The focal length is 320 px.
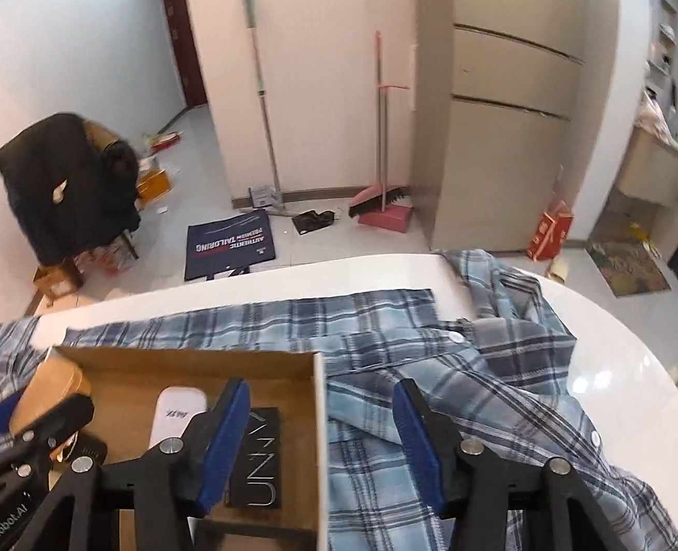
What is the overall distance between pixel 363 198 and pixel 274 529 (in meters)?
1.392

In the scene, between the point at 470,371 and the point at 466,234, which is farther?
the point at 466,234

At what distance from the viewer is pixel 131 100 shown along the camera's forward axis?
224.6 centimetres

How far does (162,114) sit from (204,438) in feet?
12.798

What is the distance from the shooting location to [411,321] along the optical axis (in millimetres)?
255

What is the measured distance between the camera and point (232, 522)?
5.57 inches

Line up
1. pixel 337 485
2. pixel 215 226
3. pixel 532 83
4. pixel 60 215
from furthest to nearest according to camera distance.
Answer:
pixel 215 226 → pixel 60 215 → pixel 532 83 → pixel 337 485

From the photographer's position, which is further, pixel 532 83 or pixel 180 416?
pixel 532 83

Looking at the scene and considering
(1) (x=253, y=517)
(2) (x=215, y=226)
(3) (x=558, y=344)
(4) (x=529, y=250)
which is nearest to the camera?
(1) (x=253, y=517)

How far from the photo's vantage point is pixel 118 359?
202 millimetres

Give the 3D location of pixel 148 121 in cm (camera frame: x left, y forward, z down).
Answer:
(192.8, 260.1, -165.7)

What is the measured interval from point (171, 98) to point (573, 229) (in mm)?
4102

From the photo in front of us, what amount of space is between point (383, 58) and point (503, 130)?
61.2 centimetres

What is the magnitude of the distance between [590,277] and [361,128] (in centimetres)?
136.7

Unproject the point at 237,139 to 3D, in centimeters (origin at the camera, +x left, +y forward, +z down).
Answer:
(47.9, 139.8, -66.7)

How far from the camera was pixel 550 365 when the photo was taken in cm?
19.6

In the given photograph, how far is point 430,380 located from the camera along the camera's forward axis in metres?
0.202

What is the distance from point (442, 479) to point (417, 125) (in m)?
1.491

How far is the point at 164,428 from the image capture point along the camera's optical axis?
0.178m

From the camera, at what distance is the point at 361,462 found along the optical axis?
0.606 feet

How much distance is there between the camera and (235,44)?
1.056 m

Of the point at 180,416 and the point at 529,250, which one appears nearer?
the point at 180,416

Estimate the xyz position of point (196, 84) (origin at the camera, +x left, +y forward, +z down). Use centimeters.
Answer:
(174.7, 325.1, -248.2)
